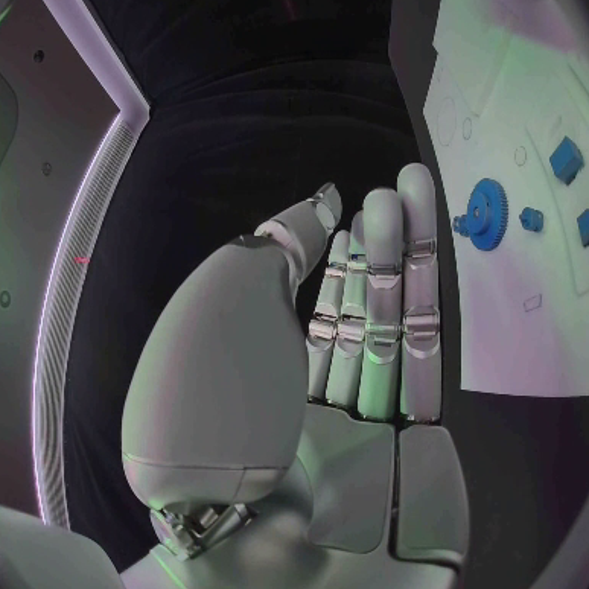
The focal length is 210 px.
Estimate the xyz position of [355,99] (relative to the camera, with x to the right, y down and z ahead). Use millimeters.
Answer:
(273, -670, 716)

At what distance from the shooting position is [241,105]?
0.834 m

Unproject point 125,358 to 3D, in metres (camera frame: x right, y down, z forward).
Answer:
(-0.724, 0.232, 0.693)

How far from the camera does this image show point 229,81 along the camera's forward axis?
0.916 m

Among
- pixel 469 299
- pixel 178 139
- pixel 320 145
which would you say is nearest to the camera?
pixel 469 299

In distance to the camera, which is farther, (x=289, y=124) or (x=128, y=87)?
(x=128, y=87)

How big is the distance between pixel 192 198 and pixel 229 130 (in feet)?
1.054

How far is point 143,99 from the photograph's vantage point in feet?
3.360

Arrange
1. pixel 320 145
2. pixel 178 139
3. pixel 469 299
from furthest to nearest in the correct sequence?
1. pixel 178 139
2. pixel 320 145
3. pixel 469 299

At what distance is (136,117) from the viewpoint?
99.4cm

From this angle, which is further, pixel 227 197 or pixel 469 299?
pixel 227 197

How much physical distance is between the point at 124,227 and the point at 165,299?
0.527 meters

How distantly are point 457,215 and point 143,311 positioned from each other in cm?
98.0

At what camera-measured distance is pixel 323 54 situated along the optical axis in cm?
79.6

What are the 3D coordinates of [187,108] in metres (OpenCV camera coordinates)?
(-0.640, -0.900, 0.945)

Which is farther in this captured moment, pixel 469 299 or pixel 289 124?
pixel 289 124

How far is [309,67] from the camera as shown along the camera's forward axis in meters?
0.812

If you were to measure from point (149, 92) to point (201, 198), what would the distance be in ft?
3.971

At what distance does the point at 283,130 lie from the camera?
2.431ft

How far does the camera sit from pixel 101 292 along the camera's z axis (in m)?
0.790

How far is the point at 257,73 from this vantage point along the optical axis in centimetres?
87.6

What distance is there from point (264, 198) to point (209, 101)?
75.2cm

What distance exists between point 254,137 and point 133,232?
700 millimetres
